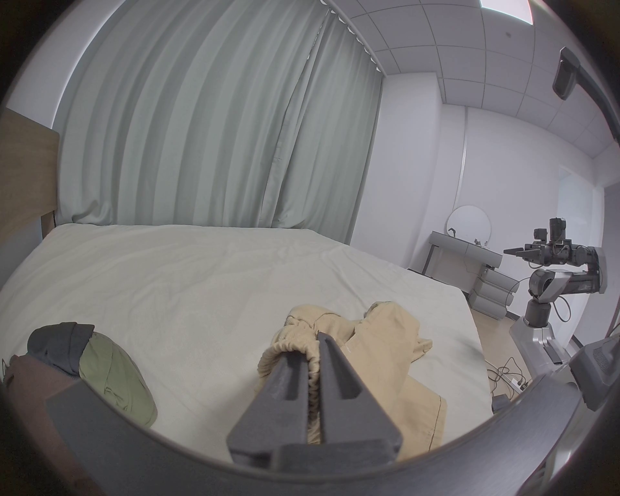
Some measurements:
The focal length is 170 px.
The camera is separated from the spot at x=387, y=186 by 6 ft.
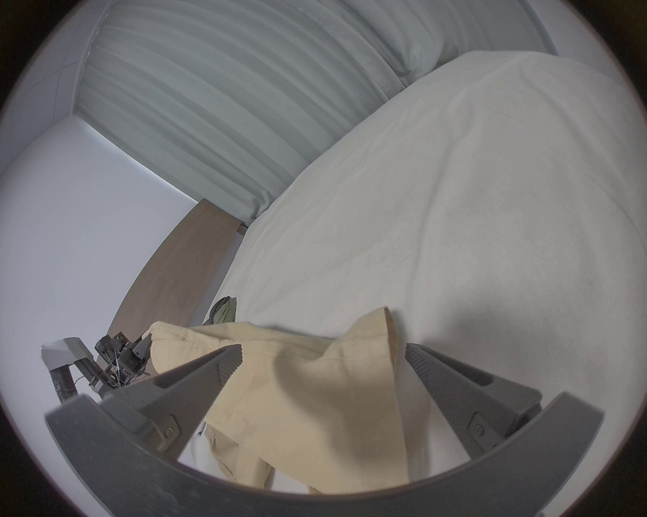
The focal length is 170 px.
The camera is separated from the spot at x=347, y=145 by 2 ft.
